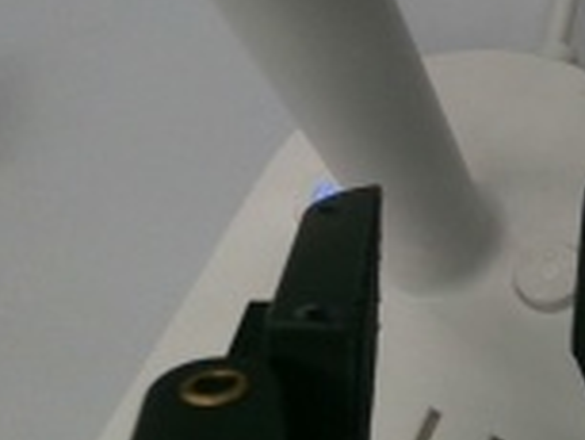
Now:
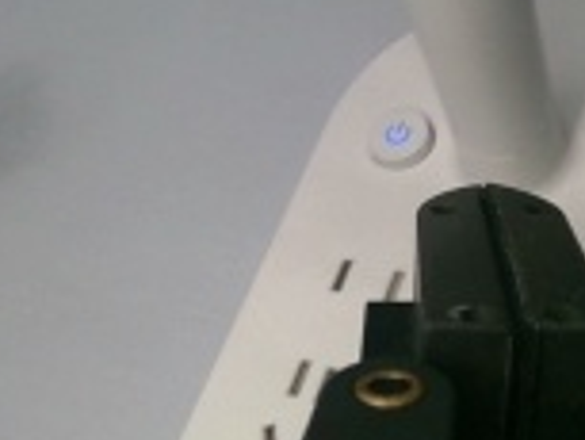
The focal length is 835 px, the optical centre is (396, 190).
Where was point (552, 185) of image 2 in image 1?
[470, 280]
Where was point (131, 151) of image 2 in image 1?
[95, 165]
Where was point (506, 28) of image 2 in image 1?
[392, 134]
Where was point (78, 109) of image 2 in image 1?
[53, 113]
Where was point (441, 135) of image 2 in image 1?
hidden
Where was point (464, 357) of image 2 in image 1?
on the gripper
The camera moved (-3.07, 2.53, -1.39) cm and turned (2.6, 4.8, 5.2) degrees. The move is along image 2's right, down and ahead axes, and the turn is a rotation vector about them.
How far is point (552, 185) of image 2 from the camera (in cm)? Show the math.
Same point in image 1: (470, 280)
Lens distortion: small
With the camera's turn undone = (470, 280) rotated by (-2.6, -4.8, -5.2) degrees = (410, 314)
Parallax in x = 410 - 552 = -142 px
Pixels from centre = 410 - 396 = 14 px
Depth = (focal length * move right - pixels from centre * move ahead) / parallax = (835 * (-3.07) - 14 * (-1.39)) / (-142) = (-2563.45 - (-19.46)) / (-142) = -2543.99 / (-142) = 17.9 cm
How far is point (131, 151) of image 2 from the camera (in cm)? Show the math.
Same point in image 1: (95, 165)
Lens distortion: small
With the camera's turn undone = (95, 165) rotated by (-2.6, -4.8, -5.2) degrees = (14, 234)
Parallax in x = 14 - 131 = -117 px
Pixels from centre = 14 - 396 = -382 px
Depth = (focal length * move right - pixels from centre * move ahead) / parallax = (835 * (-3.07) - (-382) * (-1.39)) / (-117) = (-2563.45 - 530.98) / (-117) = -3094.43 / (-117) = 26.4 cm
